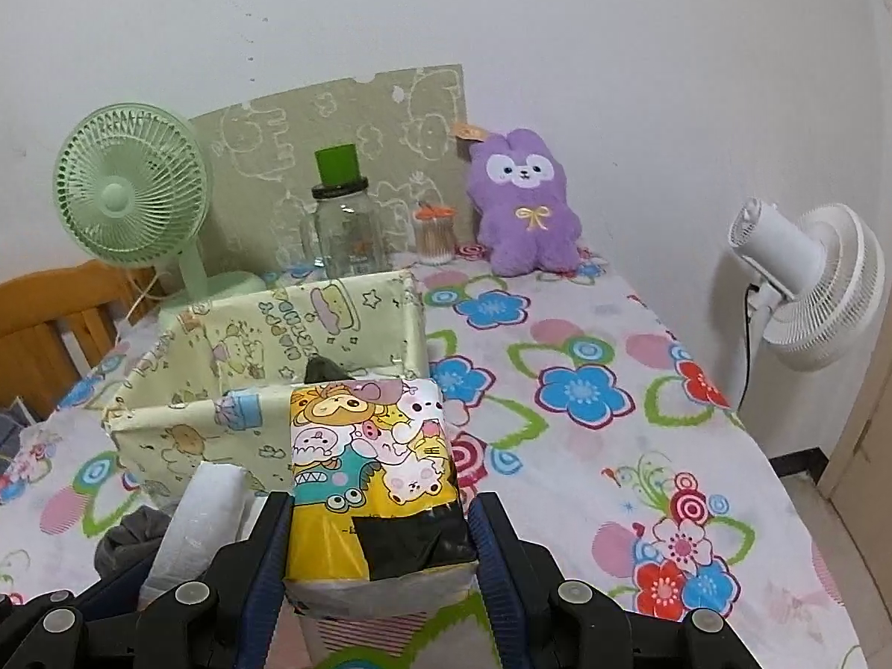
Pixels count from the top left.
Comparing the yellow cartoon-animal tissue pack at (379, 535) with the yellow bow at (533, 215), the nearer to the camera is the yellow cartoon-animal tissue pack.
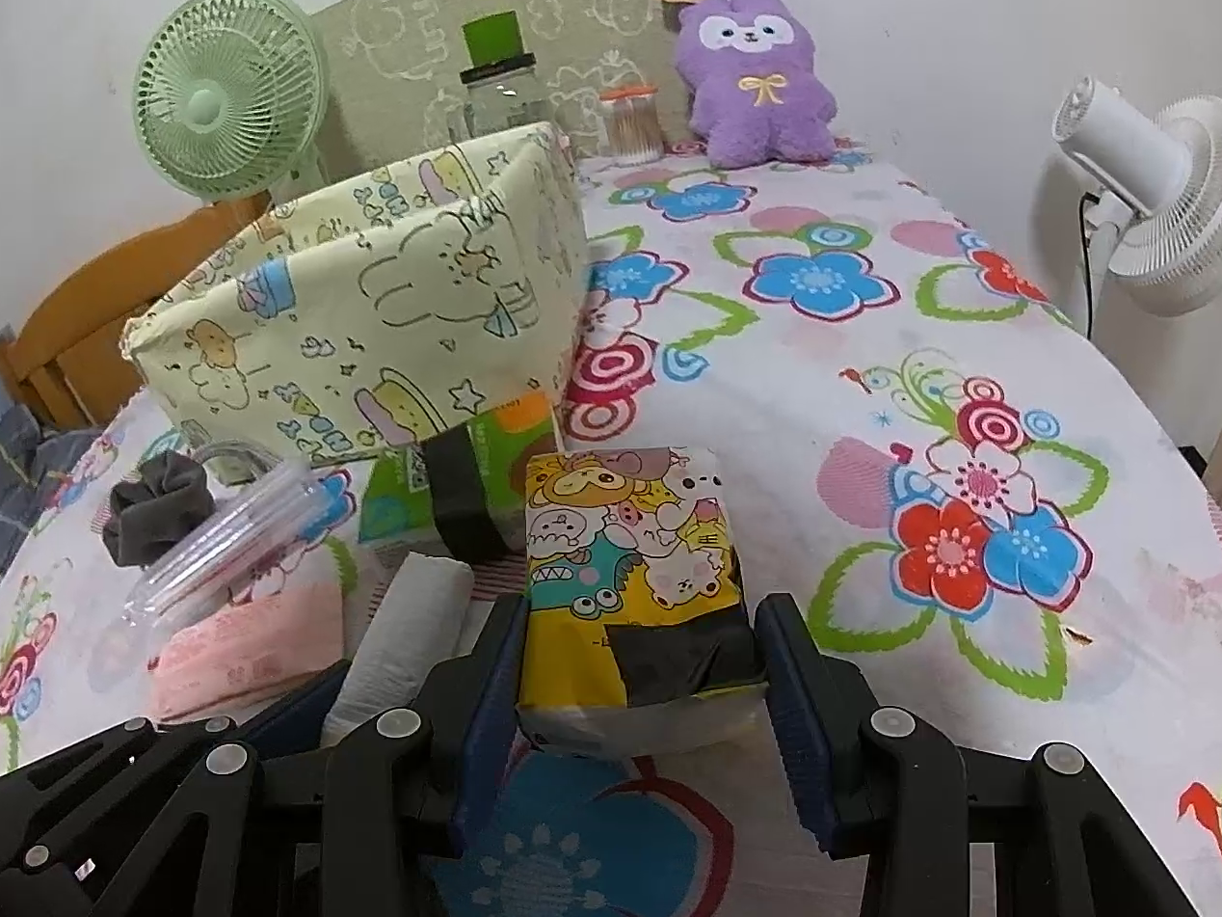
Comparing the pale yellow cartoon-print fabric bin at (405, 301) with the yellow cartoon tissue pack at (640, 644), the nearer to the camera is the yellow cartoon tissue pack.
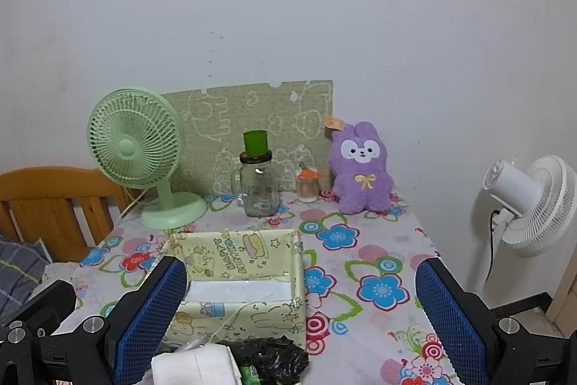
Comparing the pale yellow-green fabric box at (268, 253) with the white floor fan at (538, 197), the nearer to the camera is the pale yellow-green fabric box.
